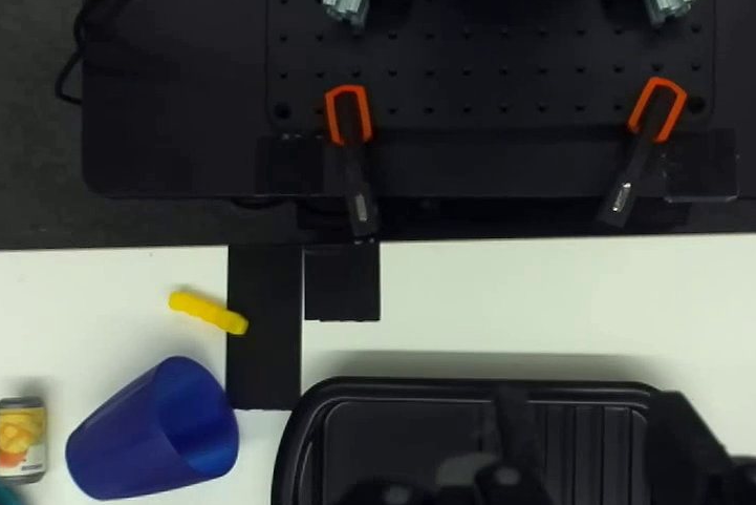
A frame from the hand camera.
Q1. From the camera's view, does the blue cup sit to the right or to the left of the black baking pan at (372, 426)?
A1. left

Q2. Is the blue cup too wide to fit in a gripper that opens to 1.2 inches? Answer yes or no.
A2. Yes

